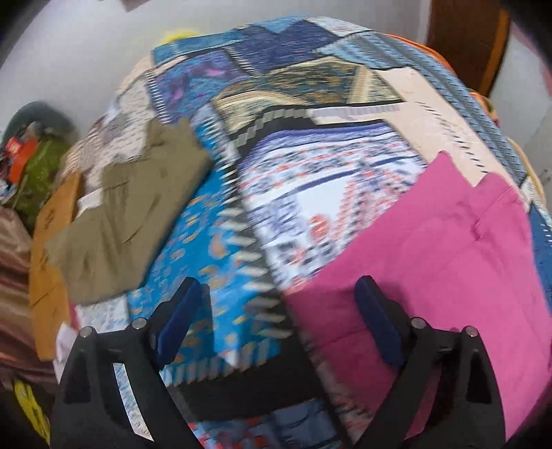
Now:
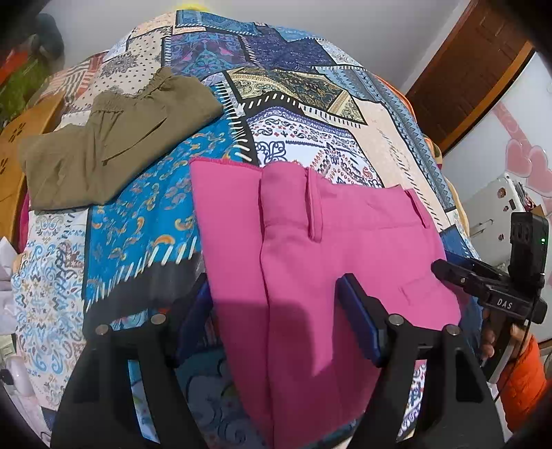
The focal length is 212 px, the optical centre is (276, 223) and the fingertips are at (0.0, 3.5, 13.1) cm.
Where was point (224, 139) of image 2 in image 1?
[218, 203]
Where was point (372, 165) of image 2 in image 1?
[427, 162]
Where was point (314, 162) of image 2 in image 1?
[343, 205]
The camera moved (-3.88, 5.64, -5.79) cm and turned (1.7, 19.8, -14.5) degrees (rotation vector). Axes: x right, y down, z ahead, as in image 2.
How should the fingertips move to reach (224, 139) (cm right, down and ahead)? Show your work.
In image 1: (218, 203)
Lens distortion: small
Without the rotation = (218, 203) rotated by (-1.7, -19.8, 14.5) degrees = (136, 180)
Parallax in x = 136 - 224 = -88 px
Pixels from centre = 136 - 276 = -140 px
Depth = (focal length * move right - pixels from centre * move ahead) / parallax = (212 * (-3.88) - (-140) * (-5.79)) / (-88) = (-822.56 - 810.6) / (-88) = -1633.16 / (-88) = 18.6 cm
Right of the camera: about -4.9 cm
Down from the camera: about -7.9 cm
From the fingertips = (right, down, depth) - fingertips = (-4.9, -7.9, 18.6) - (0.0, 3.5, 13.1) = (-4.9, -11.4, 5.5) cm
Is that point where the fingertips would close? no
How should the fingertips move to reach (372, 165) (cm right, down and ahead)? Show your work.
In image 1: (427, 162)
Lens distortion: too large to triangulate
Depth: about 25.8 cm
Right of the camera: about 12.8 cm
Down from the camera: about -7.8 cm
From the fingertips = (right, down, depth) - fingertips = (12.8, -7.8, 25.8) - (0.0, 3.5, 13.1) = (12.8, -11.3, 12.7) cm
Is that point where the fingertips would close? no
